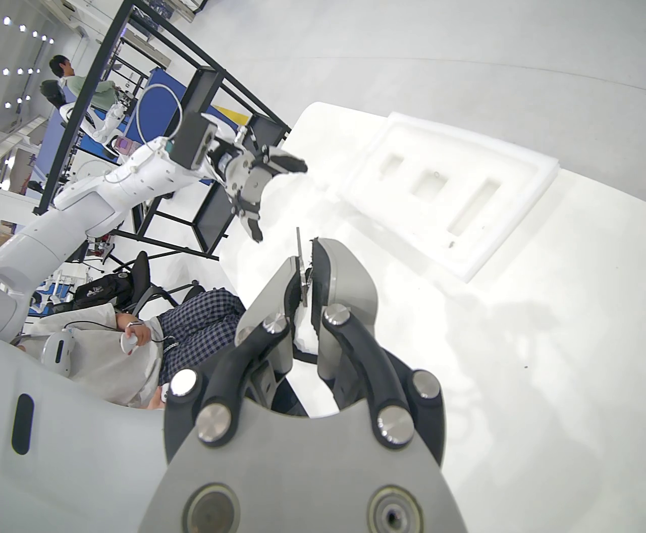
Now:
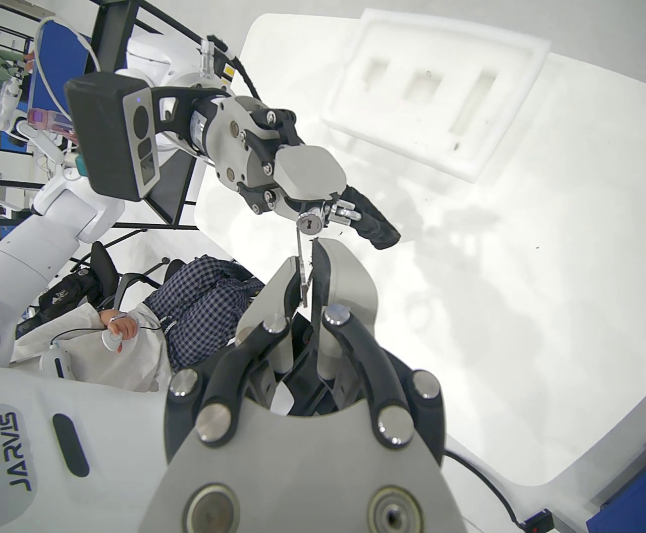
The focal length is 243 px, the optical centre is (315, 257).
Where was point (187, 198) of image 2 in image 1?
[225, 232]
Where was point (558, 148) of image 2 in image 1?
[559, 265]
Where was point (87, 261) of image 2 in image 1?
[129, 266]
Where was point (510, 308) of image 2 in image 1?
[487, 428]
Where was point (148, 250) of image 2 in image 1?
[184, 270]
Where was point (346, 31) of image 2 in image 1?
[376, 126]
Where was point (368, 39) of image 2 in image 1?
[390, 137]
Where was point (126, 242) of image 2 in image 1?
[168, 258]
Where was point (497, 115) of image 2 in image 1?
[495, 223]
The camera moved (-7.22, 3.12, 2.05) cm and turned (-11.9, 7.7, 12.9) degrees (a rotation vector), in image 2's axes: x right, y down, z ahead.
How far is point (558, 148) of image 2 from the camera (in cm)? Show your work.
Match in image 1: (559, 265)
Lens distortion: too large to triangulate
Depth: about 31.0 cm
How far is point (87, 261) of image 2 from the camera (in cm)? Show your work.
Match in image 1: (129, 266)
Lens distortion: too large to triangulate
Depth: about 180.0 cm
